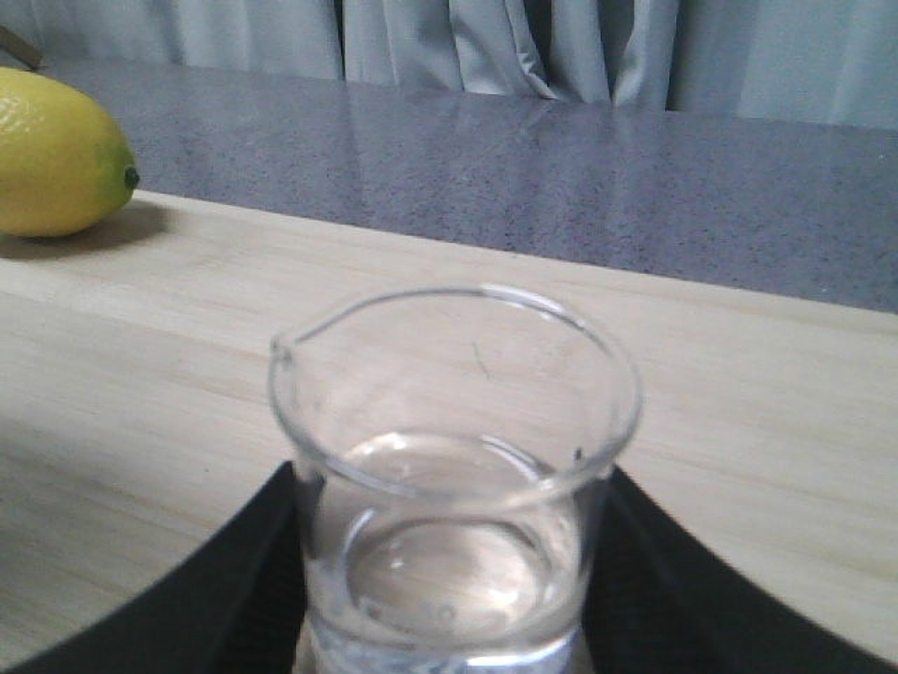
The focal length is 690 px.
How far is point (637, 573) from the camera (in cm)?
8.6
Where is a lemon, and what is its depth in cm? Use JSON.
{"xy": [66, 160], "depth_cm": 25.4}
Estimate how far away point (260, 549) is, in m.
0.085
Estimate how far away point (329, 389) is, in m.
0.149
